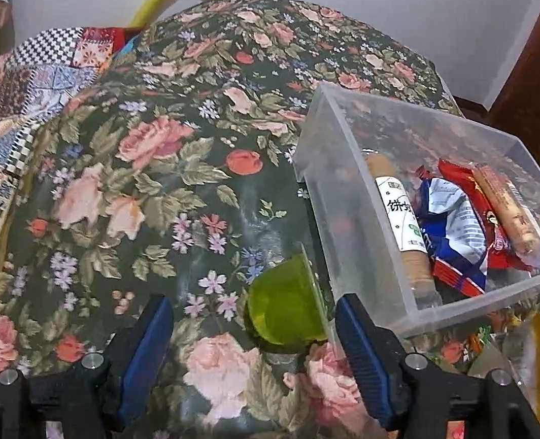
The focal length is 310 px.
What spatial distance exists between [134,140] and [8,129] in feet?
1.54

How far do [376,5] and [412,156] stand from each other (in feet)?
5.00

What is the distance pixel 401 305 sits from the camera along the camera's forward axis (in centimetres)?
11.5

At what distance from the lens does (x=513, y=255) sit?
0.669 feet

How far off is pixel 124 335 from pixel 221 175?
0.15 metres

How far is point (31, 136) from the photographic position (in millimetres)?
432

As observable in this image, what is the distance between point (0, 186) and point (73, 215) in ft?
1.10

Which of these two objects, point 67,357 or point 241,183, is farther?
point 241,183

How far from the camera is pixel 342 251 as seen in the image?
0.18 meters

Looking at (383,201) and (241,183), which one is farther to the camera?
(241,183)

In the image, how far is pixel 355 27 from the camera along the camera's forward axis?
60.1 cm

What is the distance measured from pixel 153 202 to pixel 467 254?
0.699ft

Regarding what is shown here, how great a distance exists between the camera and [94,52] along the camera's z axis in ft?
2.16

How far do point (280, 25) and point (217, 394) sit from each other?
0.58 meters

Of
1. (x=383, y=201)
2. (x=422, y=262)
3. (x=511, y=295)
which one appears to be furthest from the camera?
(x=383, y=201)

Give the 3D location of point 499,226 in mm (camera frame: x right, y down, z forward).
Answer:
(195, 6, 213)

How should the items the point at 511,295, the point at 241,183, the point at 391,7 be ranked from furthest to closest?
the point at 391,7 → the point at 241,183 → the point at 511,295

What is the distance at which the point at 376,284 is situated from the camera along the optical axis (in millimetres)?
138

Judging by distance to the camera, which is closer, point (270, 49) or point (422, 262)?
point (422, 262)

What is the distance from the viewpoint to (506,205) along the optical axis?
0.710ft

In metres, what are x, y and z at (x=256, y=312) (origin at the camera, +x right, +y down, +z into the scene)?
(-0.007, 0.048, 0.157)

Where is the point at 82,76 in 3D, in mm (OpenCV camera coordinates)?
(-479, -371, 641)

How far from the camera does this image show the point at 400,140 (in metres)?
0.24
